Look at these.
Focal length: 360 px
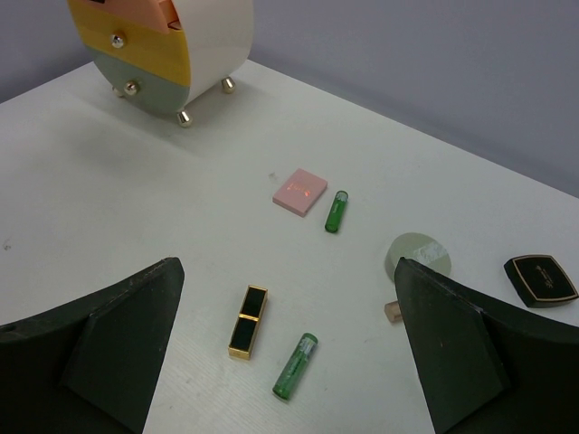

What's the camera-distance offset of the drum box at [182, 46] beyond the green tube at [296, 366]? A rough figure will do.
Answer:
11 cm
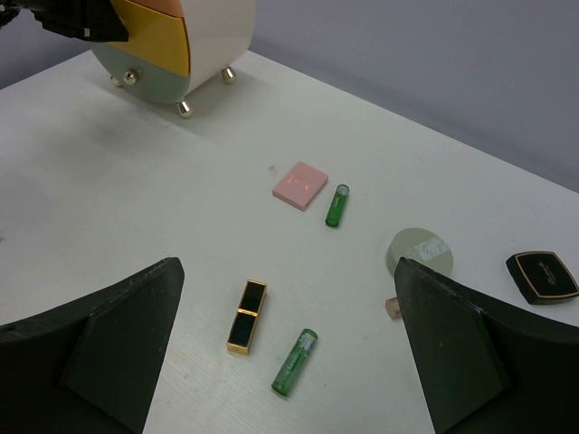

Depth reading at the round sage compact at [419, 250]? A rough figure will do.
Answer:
43 cm
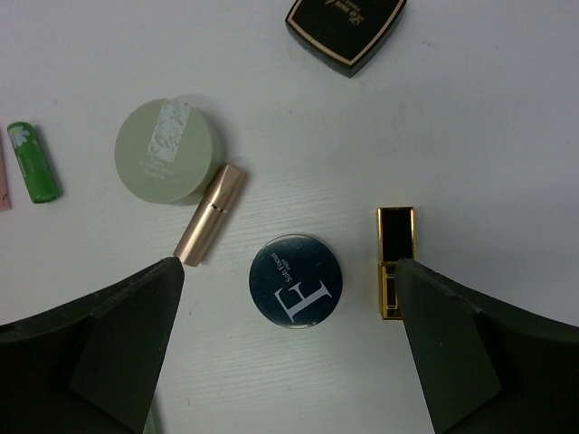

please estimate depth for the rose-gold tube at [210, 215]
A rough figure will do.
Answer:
26 cm
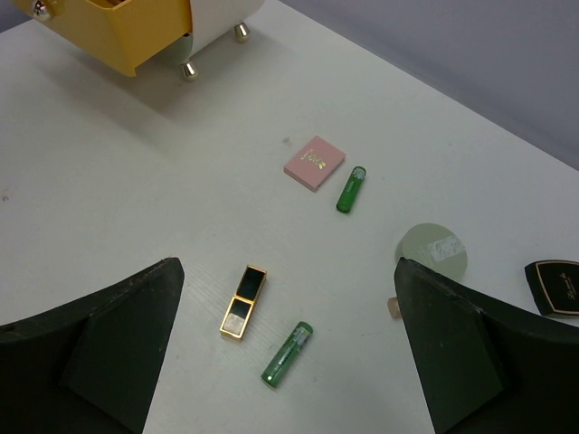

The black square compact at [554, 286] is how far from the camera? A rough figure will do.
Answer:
40 cm
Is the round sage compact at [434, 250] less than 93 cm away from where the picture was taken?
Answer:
yes
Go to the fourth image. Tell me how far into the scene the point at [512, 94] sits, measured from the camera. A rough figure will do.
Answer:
54 cm
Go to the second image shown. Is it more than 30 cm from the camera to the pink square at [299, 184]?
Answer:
yes
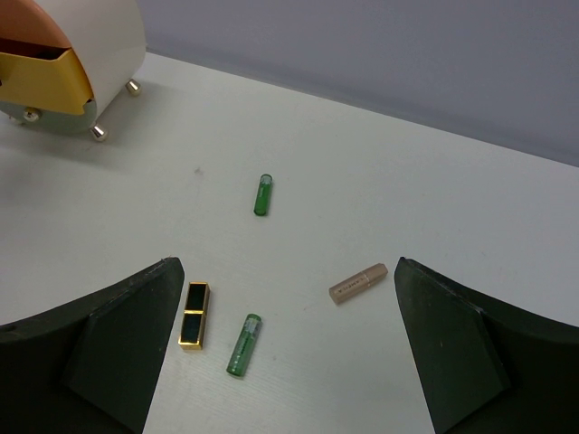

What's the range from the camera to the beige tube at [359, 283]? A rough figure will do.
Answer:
44 cm
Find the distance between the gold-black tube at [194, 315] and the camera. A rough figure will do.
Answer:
41 cm
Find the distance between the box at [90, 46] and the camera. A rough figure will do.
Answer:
47 cm
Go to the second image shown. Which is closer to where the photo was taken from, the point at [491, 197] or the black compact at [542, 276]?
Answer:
the black compact at [542, 276]
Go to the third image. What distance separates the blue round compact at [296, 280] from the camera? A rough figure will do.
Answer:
24 cm
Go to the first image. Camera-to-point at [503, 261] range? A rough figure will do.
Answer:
47 cm
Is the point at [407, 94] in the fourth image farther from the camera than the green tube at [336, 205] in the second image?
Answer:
yes
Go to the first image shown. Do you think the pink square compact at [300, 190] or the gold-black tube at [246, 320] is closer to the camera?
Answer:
the gold-black tube
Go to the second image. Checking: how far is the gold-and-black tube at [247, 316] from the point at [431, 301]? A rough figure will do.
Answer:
28 cm
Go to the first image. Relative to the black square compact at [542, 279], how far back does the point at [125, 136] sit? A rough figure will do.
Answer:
14 cm
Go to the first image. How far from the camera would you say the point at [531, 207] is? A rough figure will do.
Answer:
54 cm
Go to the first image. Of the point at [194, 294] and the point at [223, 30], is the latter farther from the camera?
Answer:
yes
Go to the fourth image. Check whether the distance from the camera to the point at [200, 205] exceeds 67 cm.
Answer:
no
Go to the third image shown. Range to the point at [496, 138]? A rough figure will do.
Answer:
24 cm
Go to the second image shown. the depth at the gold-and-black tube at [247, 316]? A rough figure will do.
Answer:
37 cm
